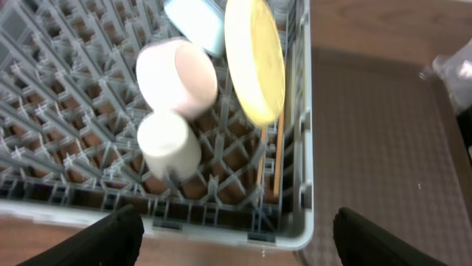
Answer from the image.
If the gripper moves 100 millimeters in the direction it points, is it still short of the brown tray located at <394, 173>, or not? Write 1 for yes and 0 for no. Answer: 1
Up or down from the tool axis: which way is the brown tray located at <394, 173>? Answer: Down
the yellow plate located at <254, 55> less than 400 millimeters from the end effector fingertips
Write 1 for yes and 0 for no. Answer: 1
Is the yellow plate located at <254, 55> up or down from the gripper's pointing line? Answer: Up
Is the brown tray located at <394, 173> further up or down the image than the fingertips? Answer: Up
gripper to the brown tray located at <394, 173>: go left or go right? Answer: Right
